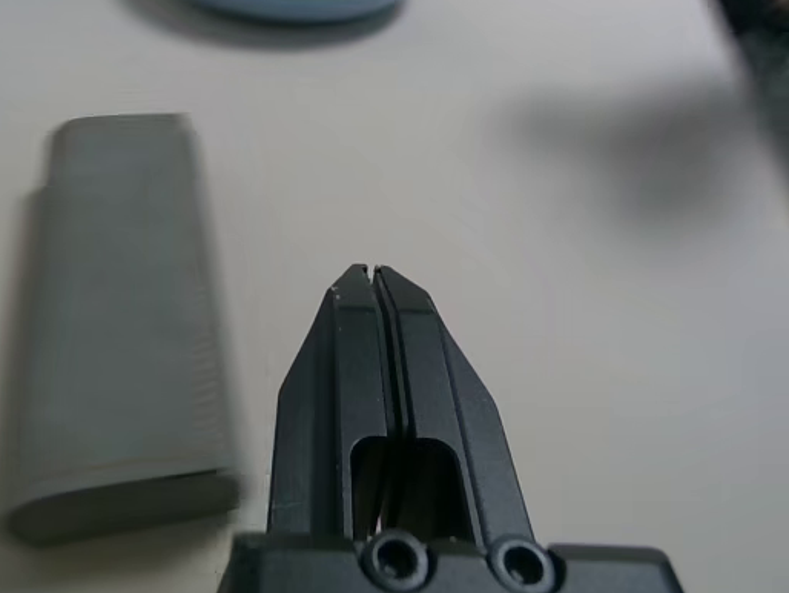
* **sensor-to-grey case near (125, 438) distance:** 152 mm
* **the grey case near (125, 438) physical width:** 54 mm
